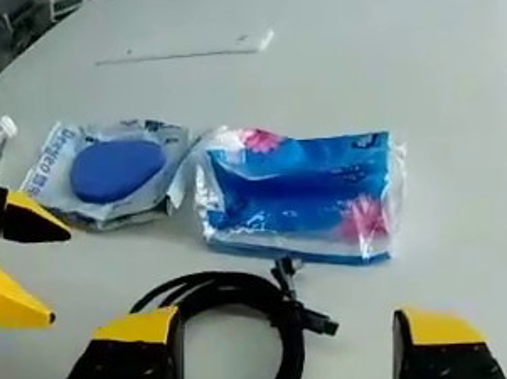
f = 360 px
- Hey, how wide's the blue tissue pack at pixel (312, 199)? In millimeters, please.
- 142 millimeters
- Can you tell me whether the blue tissue pack at pixel (312, 199) or the blue sponge is closer to the camera?
- the blue tissue pack
